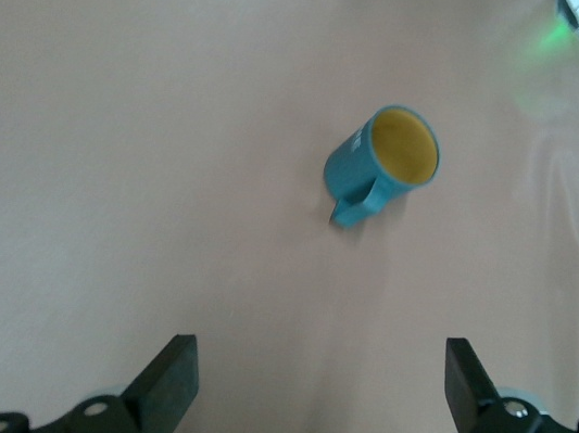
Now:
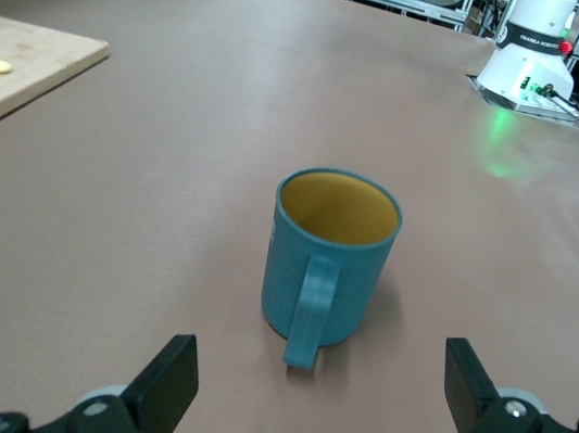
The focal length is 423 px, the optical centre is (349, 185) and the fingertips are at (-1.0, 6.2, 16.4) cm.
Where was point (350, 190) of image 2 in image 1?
[416, 133]
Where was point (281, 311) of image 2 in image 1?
[339, 187]
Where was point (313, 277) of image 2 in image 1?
[375, 193]
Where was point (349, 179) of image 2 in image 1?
[418, 123]
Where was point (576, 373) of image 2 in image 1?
[487, 276]
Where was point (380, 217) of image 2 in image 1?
[427, 162]
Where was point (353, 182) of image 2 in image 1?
[420, 127]
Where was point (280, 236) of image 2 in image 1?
[361, 155]
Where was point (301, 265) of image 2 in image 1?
[368, 179]
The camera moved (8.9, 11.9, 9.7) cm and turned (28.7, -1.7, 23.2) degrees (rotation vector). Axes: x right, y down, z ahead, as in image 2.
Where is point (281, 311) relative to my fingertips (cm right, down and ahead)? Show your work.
Same point in image 1: (339, 187)
Lens distortion: small
Without the rotation = (339, 187) rotated by (-28.7, 1.7, -23.2) degrees = (400, 414)
Shift in x = 400 - 281 = 119 px
Pixels from centre = 400 - 349 = 51 px
Depth = (focal length × move right - pixels from centre × move ahead) / shift = (423 × 8.9 - 51 × 9.7) / 119 = (3764.7 - 494.7) / 119 = 3270 / 119 = 27.5 cm
Right of the camera = (x - centre x) × depth / focal length = (281 - 349) × 27.5 / 423 = -4.4 cm
Down from the camera = (y - centre y) × depth / focal length = (311 - 185) × 27.5 / 423 = 8.2 cm
Offset = (right, down, depth) - fingertips = (-4.4, 8.2, 27.5) - (-1.0, 6.2, 16.4) = (-3.4, 2.0, 11.1) cm
Between the fingers? no
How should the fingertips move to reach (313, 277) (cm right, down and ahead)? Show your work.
Same point in image 1: (375, 193)
Lens distortion: small
Without the rotation = (375, 193) rotated by (-28.7, 1.7, -23.2) degrees = (441, 404)
Shift in x = 441 - 313 = 128 px
Pixels from centre = 441 - 349 = 92 px
Depth = (focal length × move right - pixels from centre × move ahead) / shift = (423 × 8.9 - 92 × 9.7) / 128 = (3764.7 - 892.4) / 128 = 2872.3 / 128 = 22.4 cm
Right of the camera = (x - centre x) × depth / focal length = (313 - 349) × 22.4 / 423 = -1.9 cm
Down from the camera = (y - centre y) × depth / focal length = (277 - 185) × 22.4 / 423 = 4.9 cm
Offset = (right, down, depth) - fingertips = (-1.9, 4.9, 22.4) - (-1.0, 6.2, 16.4) = (-0.9, -1.3, 6.0) cm
Between the fingers? no
